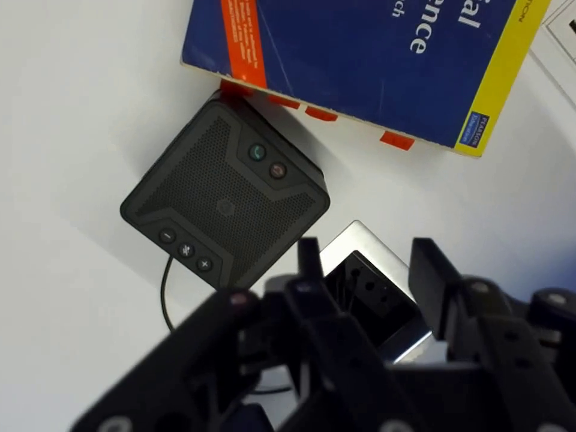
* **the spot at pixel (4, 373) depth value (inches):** 18
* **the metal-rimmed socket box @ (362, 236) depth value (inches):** 17
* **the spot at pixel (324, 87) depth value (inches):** 13
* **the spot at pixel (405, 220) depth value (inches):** 17
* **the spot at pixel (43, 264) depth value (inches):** 17
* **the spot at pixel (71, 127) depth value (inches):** 15
